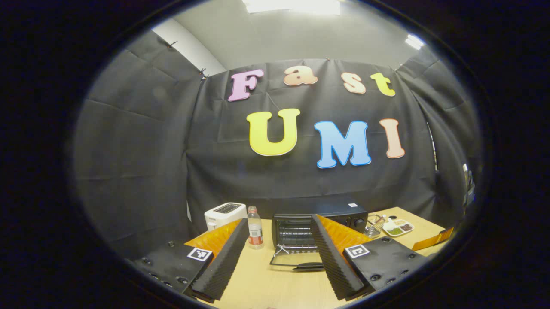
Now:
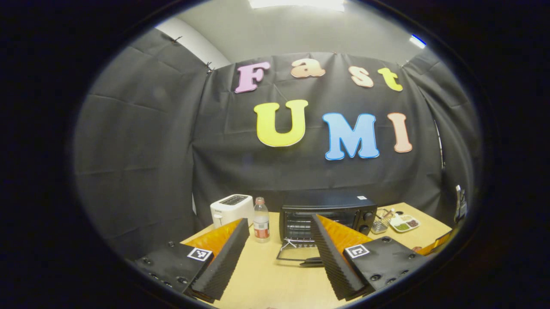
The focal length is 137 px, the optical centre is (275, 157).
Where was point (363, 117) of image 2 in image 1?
[355, 124]
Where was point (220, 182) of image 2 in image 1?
[213, 190]
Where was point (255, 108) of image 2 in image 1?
[248, 117]
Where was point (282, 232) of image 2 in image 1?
[275, 239]
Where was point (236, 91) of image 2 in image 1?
[229, 99]
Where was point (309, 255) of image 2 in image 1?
[301, 260]
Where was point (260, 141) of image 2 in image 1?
[253, 151]
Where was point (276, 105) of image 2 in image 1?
[269, 114]
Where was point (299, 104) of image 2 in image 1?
[291, 112]
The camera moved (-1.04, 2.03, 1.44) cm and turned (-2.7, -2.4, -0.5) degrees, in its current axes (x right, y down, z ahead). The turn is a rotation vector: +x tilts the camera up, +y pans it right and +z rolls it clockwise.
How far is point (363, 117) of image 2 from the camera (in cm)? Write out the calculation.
In image 1: (355, 124)
Lens distortion: too large to triangulate
Depth by eye ≈ 72.9 cm
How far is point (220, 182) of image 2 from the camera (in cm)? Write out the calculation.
In image 1: (213, 190)
Lens distortion: too large to triangulate
Depth by eye ≈ 90.2 cm
